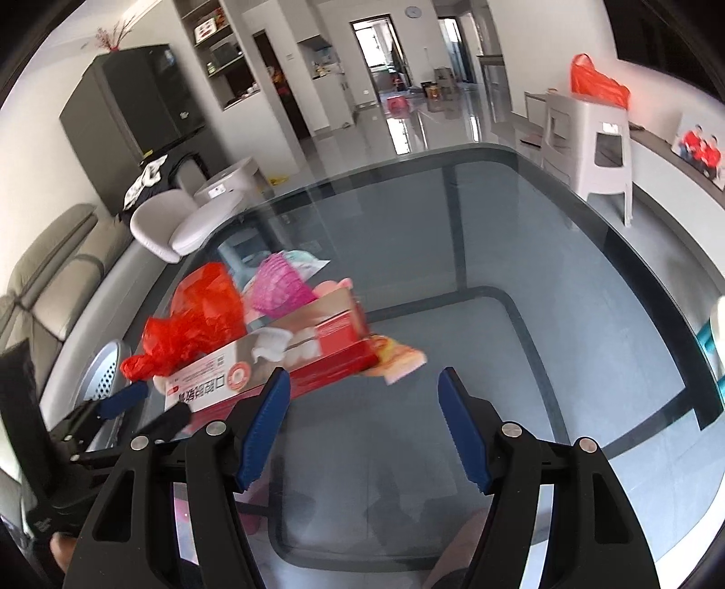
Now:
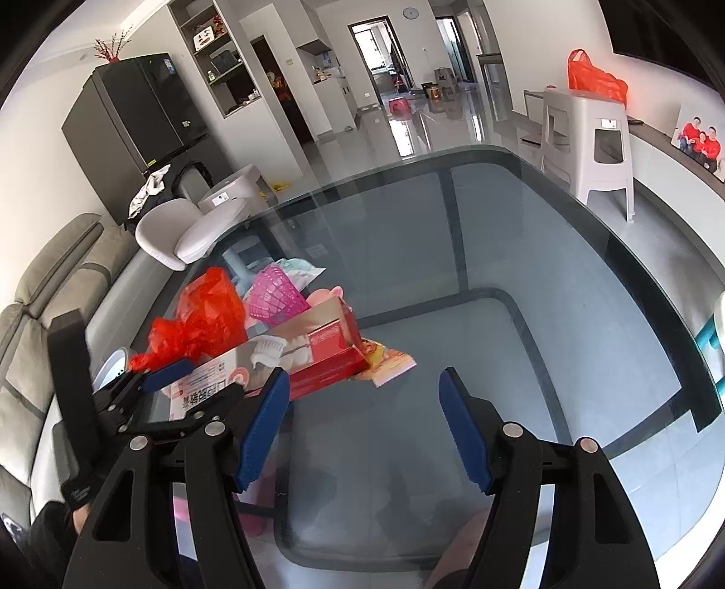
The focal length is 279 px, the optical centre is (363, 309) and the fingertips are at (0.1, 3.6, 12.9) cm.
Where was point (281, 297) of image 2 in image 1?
[286, 287]
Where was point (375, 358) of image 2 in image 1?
[386, 353]
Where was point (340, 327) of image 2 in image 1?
[350, 319]
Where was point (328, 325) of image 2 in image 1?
[337, 316]
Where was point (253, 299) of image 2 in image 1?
[255, 290]
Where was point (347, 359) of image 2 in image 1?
[357, 353]
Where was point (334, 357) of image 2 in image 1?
[343, 351]
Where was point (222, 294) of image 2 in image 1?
[221, 290]
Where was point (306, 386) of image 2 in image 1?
[312, 382]
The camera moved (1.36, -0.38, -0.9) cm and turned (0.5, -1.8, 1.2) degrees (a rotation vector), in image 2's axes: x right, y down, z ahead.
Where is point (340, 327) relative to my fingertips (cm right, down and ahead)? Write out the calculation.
In image 1: (350, 319)
Lens distortion: small
With the camera's turn undone = (350, 319) rotated by (-0.5, 1.8, -1.2) degrees = (359, 322)
Parallax in x = 359 - 340 = 19 px
Pixels from centre = 359 - 363 = -4 px
Depth = (focal length * move right - pixels from centre * move ahead) / parallax = (279 * 1.36 - (-4) * (-0.9)) / 19 = (379.44 - 3.6) / 19 = 375.84 / 19 = 19.8 cm
Right of the camera = (x - centre x) * depth / focal length = (340 - 363) * 19.8 / 279 = -1.6 cm
Down from the camera = (y - centre y) * depth / focal length = (327 - 309) * 19.8 / 279 = 1.3 cm
From the fingertips = (right, down, depth) - fingertips = (-1.6, 1.3, 19.8) - (0.1, 3.6, 12.9) = (-1.7, -2.3, 6.9) cm
Is that point where the fingertips would close? no
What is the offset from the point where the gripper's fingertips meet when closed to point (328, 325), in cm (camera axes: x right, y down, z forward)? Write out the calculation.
In image 1: (337, 316)
Lens distortion: small
With the camera's turn undone = (337, 316) rotated by (-0.5, 1.8, -1.2) degrees = (346, 319)
Parallax in x = 346 - 328 = 18 px
Pixels from centre = 346 - 363 = -17 px
Depth = (focal length * move right - pixels from centre * move ahead) / parallax = (279 * 1.36 - (-17) * (-0.9)) / 18 = (379.44 - 15.3) / 18 = 364.14 / 18 = 20.2 cm
Right of the camera = (x - centre x) * depth / focal length = (328 - 363) * 20.2 / 279 = -2.5 cm
Down from the camera = (y - centre y) * depth / focal length = (325 - 309) * 20.2 / 279 = 1.2 cm
From the fingertips = (right, down, depth) - fingertips = (-2.5, 1.2, 20.2) - (0.1, 3.6, 12.9) = (-2.6, -2.4, 7.3) cm
Is that point where the fingertips would close? no
